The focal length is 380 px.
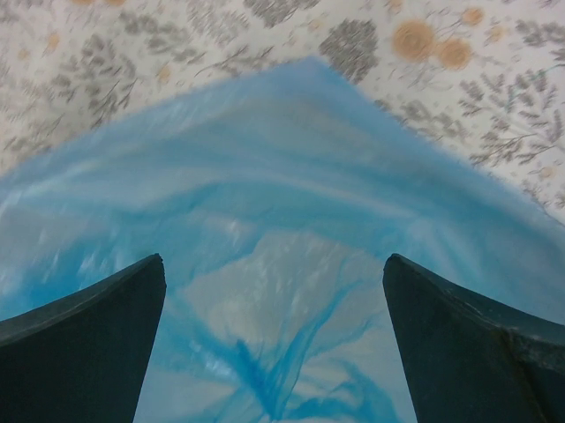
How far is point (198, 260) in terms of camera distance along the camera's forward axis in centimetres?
36.2

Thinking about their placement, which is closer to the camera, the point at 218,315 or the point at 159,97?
the point at 218,315

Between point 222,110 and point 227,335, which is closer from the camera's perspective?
point 227,335

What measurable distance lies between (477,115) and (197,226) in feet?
0.943

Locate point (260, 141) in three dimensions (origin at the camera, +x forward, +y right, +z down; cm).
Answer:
(37.7, -2.2, -6.9)

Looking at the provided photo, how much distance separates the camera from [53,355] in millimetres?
74

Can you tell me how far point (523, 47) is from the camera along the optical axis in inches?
14.10

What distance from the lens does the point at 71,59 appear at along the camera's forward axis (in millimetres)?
416

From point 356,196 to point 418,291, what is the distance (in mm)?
265

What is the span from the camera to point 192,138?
0.383 metres

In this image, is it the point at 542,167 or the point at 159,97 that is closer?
the point at 542,167

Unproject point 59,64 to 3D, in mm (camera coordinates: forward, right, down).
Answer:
(418, -248, -164)

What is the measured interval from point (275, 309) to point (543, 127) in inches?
11.93

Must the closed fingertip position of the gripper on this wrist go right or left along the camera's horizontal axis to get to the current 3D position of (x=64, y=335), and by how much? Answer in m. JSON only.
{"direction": "left", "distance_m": 0.042}

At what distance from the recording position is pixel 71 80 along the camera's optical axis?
0.417 m

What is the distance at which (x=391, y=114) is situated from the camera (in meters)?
0.375

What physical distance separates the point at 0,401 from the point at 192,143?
1.113 feet

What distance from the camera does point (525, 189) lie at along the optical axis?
14.25 inches

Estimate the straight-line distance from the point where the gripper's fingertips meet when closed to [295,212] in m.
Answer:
0.224

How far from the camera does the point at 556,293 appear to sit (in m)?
0.359

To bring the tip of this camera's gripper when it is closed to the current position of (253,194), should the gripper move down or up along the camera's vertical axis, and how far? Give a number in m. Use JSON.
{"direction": "up", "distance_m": 0.037}

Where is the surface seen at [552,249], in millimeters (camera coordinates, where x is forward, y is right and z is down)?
(360, 254, 36)

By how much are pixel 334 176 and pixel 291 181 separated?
0.041 m

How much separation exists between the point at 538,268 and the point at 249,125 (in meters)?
0.308

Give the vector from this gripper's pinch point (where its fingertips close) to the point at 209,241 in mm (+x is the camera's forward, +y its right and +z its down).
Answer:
(217, -67, 8)
